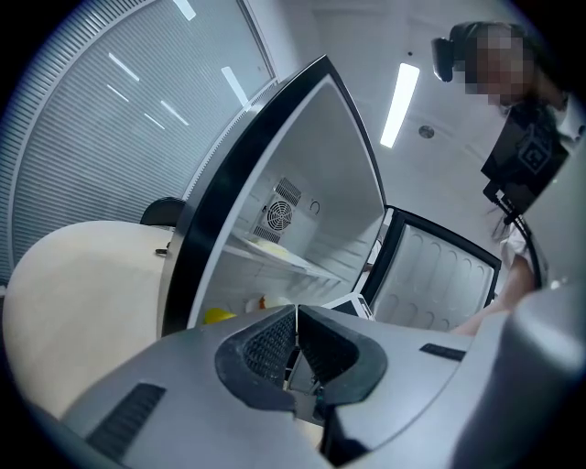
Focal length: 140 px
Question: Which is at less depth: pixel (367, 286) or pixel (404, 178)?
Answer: Pixel (367, 286) is closer.

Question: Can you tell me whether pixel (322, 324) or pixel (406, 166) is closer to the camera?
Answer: Pixel (322, 324) is in front.

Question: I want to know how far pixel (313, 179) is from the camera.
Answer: About 367 millimeters.

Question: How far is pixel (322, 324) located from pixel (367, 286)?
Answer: They're about 313 millimeters apart.

